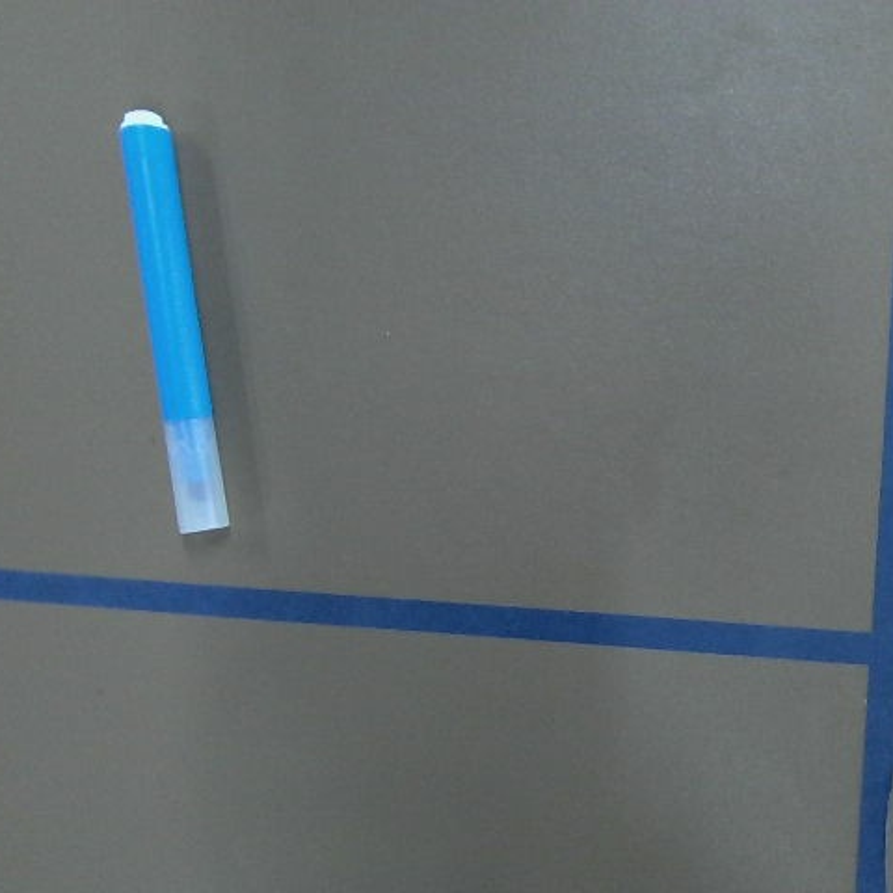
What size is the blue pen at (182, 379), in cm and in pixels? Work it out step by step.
True size: about 13.2 cm
Opposite edges: (142, 111), (205, 529)
Size in the image = sqrt((205 - 142)^2 + (529 - 111)^2) = 423 px
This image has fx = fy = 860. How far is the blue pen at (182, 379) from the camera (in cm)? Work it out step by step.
Depth = focal length * true size / size in the image = 860 * 13.2 / 423 = 26.8 cm
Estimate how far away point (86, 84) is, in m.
0.28
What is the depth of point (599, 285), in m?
0.27
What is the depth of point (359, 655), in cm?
27.4
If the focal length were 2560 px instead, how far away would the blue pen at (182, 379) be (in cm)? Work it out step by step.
Depth = focal length * true size / size in the image = 2560 * 13.2 / 423 = 79.9 cm
